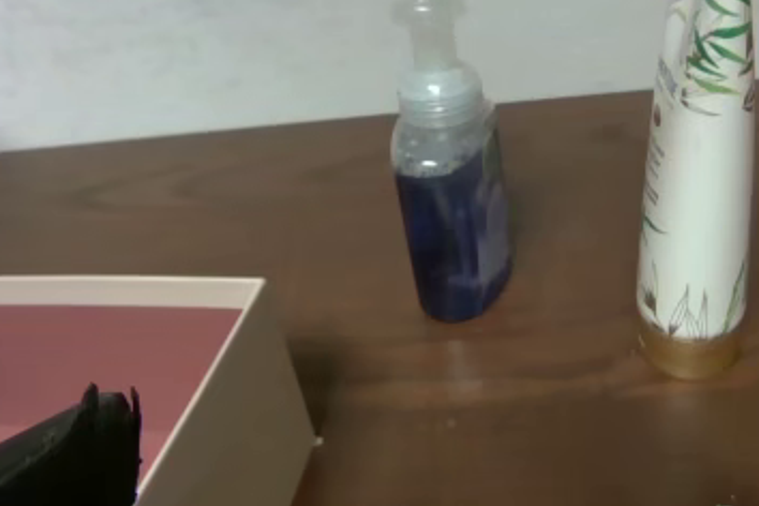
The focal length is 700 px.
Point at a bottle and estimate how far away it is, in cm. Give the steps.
Location: (447, 151)
Edges: (391, 155), (497, 141)
Size in the image = √((497 − 391)² + (155 − 141)²) = 107 px
Physical size ≈ 5.4 cm
Depth = focal length × physical size ÷ size in the image = 700 × 5.4 ÷ 107 = 35.3 cm
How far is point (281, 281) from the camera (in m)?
0.420
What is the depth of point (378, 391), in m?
0.335
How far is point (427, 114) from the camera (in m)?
0.324
